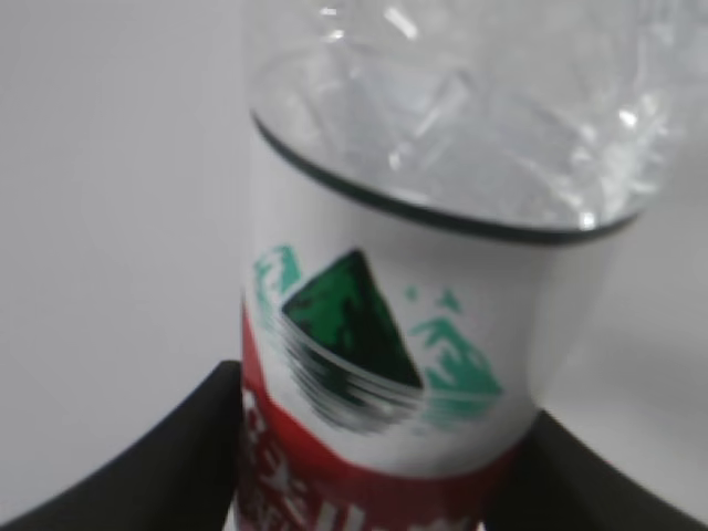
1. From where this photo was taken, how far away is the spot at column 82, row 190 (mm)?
About 278 mm.
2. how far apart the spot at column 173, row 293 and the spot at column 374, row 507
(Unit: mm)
About 244 mm.
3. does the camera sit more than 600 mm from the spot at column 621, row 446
No.
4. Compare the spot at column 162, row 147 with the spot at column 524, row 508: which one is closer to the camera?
The spot at column 524, row 508.
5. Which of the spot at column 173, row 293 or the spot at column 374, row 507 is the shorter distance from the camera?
The spot at column 374, row 507.
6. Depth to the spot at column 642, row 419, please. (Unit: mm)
About 239 mm.
